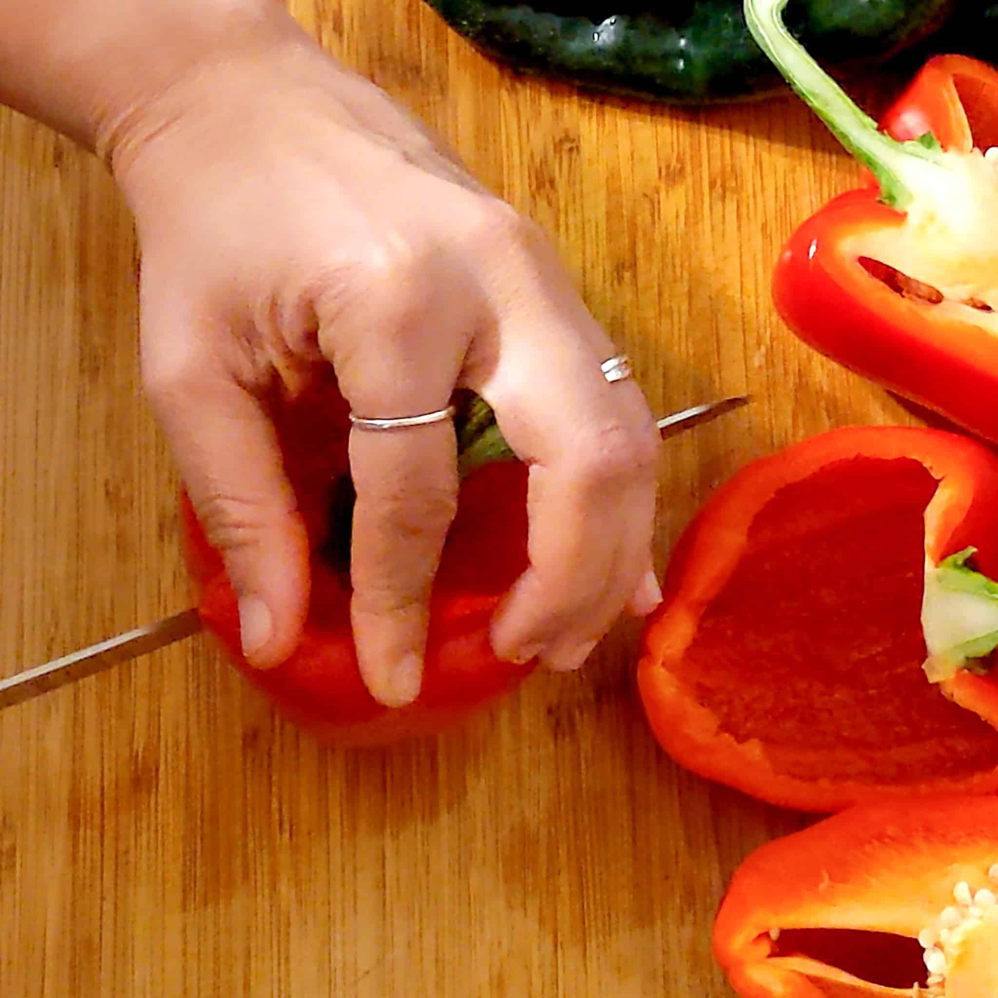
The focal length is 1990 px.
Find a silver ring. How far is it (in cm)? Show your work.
Pixel: (402, 420)
Edge pixels: (354, 424), (453, 414)
Span in pixels = √((453 - 354)² + (424 - 414)²) = 100 px
Physical span ≈ 1.8 cm
Depth = focal length × physical span / span in pixels = 1990 × 1.8 / 100 = 35.8 cm
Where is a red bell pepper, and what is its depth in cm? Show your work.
Pixel: (328, 621)
Edge pixels: (335, 384), (379, 740)
Span in pixels = √((379 - 335)² + (740 - 384)²) = 359 px
Physical span ≈ 7.4 cm
Depth = focal length × physical span / span in pixels = 1990 × 7.4 / 359 = 41.0 cm
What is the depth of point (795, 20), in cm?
45.6
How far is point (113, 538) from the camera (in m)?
0.435
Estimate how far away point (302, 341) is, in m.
0.369
